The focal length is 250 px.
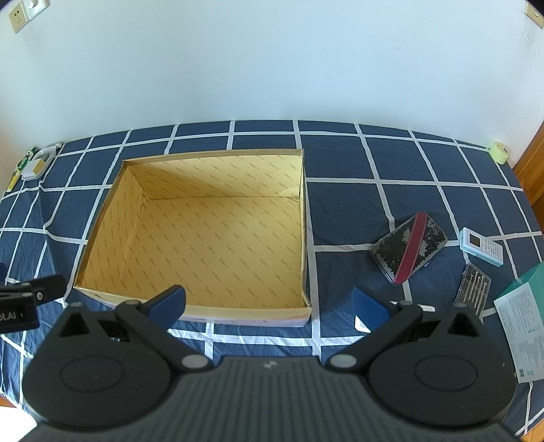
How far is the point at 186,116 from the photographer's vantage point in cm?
59.4

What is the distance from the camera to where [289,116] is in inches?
22.89

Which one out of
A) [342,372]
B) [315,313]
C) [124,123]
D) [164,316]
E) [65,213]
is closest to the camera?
[342,372]

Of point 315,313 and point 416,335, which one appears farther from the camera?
point 315,313

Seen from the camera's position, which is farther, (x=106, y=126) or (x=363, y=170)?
(x=106, y=126)

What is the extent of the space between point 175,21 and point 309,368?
1.988ft

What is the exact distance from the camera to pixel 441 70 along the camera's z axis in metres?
0.405

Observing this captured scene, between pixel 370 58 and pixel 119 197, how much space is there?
577mm

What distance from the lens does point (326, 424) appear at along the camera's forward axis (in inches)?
1.42

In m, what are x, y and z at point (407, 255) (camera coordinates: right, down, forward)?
(0.225, 0.046, 0.364)

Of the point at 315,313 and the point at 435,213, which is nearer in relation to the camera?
the point at 315,313

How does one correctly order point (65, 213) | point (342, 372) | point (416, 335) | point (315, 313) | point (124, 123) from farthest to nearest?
point (124, 123)
point (65, 213)
point (315, 313)
point (416, 335)
point (342, 372)

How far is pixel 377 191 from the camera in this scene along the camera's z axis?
0.463 metres

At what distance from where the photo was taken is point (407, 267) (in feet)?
1.166

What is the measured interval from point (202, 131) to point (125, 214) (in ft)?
0.981

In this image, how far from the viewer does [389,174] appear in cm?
48.5

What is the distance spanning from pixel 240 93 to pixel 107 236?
426 mm

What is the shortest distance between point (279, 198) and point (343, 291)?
0.200 m

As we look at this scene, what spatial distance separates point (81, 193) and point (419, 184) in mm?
795

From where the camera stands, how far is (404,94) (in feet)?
1.595

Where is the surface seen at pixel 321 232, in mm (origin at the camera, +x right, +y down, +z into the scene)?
(89, 9, 422)

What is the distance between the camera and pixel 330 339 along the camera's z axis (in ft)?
1.082

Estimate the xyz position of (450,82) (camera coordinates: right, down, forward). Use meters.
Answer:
(0.449, -0.358, 0.422)
